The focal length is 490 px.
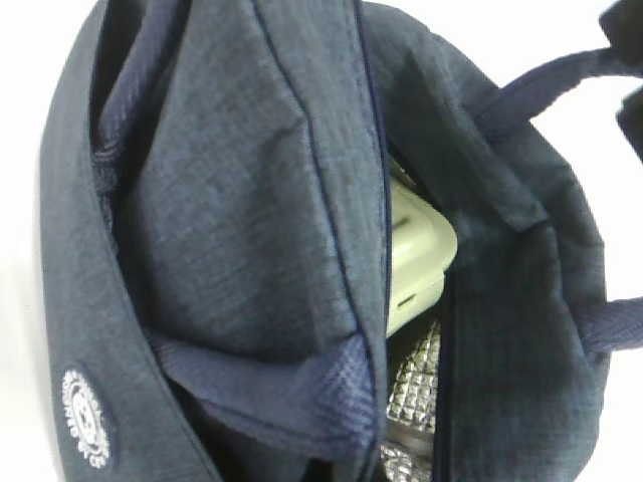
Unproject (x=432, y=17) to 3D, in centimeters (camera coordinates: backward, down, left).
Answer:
(-43.4, -18.1, -9.7)

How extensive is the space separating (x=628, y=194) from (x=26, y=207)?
472 mm

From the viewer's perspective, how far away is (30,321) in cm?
25.6

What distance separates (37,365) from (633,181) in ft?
1.60

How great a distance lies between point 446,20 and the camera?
0.44 m

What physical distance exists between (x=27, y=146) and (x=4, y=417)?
0.475ft

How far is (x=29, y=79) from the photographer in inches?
11.57

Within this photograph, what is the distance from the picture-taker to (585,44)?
50.2 cm

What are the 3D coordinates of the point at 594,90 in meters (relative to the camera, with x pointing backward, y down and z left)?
(-0.481, -0.129, -0.263)

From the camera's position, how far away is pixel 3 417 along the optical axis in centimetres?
24.0

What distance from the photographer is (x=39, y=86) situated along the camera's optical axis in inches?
11.59

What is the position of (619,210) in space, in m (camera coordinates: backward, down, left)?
(-0.438, -0.013, -0.261)

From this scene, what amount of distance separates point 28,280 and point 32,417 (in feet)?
0.23

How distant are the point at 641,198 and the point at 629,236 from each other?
4.7cm

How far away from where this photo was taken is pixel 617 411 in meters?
0.37

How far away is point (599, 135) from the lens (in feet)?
1.52

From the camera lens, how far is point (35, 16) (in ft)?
1.00

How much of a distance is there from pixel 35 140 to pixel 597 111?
468 mm
